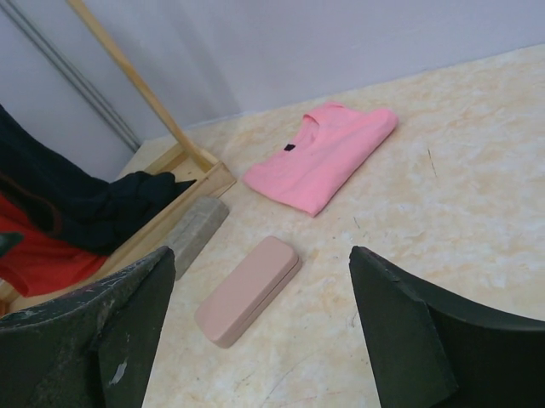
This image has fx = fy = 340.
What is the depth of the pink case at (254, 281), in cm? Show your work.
Real span ≈ 16.0 cm
Endpoints: (206, 335), (287, 245)
Span in the image = √((287 − 206)² + (335 − 245)²) = 121 px
Depth = focal length × real span / span in the image = 340 × 16.0 / 121 = 45.0 cm
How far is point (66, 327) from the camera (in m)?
0.07
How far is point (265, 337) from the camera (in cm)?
42.4
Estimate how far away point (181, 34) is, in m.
0.76
